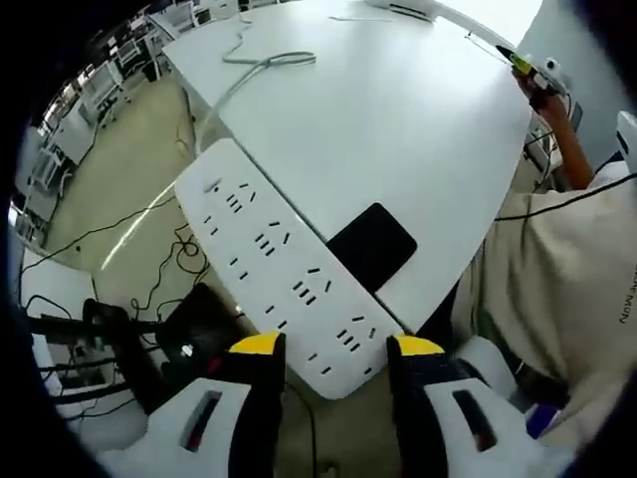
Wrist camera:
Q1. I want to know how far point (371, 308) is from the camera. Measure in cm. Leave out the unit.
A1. 12.7

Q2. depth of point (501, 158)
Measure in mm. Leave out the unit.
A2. 206

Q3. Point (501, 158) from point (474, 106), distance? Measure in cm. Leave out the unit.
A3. 12.1

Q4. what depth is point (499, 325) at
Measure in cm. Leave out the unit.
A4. 23.1

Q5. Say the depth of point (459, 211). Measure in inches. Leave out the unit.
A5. 6.7

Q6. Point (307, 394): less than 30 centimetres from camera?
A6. No.

